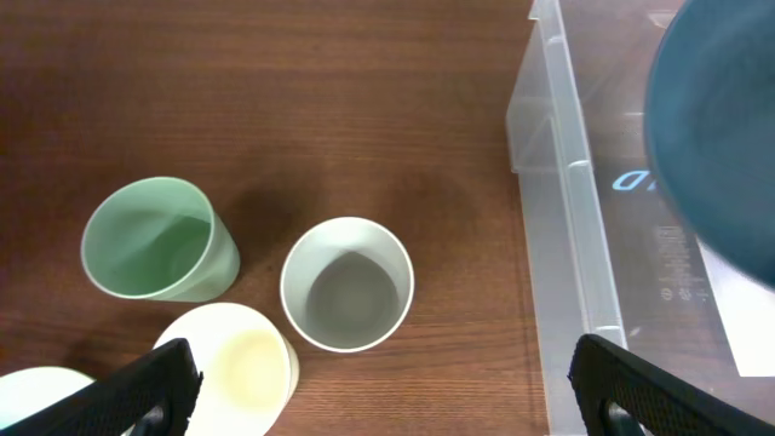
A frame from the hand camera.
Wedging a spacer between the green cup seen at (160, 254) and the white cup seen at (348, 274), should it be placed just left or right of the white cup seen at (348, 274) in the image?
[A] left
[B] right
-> [A] left
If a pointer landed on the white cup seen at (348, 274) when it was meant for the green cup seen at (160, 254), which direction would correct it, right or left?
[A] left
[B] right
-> [A] left
